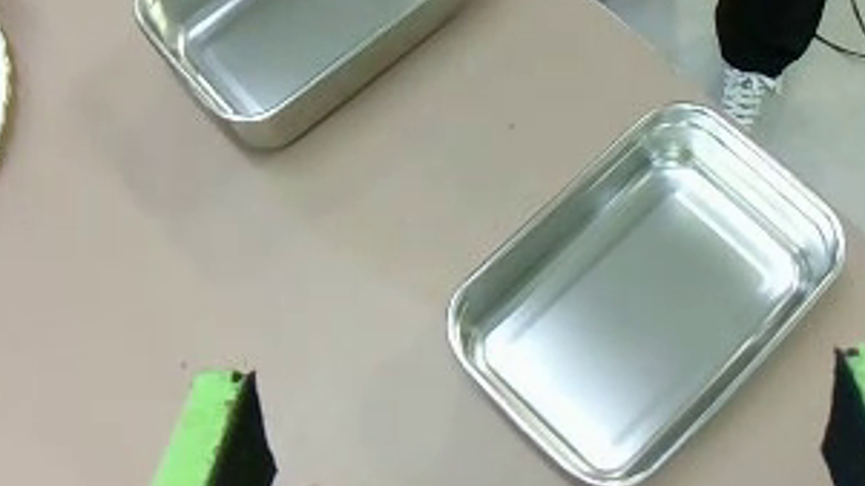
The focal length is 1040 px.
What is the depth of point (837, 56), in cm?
166.2
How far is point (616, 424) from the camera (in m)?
0.514
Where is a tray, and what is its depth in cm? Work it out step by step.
Position in the image: (648, 291)
Opposite edges: (556, 198), (739, 381)
Size in pixels = √((739 − 556)² + (381 − 198)²) = 259 px
Real size ≈ 13.2 cm
Distance from the camera = focal length × real size ÷ size in pixels = 1040 × 13.2 ÷ 259 = 53.0 cm
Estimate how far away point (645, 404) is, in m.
0.519
